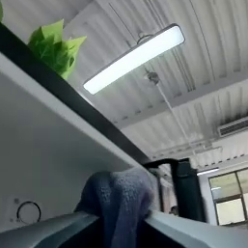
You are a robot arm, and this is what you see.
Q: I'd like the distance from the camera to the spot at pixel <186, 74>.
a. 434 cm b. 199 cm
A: b. 199 cm
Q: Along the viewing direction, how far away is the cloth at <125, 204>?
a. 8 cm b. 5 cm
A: a. 8 cm
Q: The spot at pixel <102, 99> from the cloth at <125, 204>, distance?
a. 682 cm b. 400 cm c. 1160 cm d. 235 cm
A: d. 235 cm
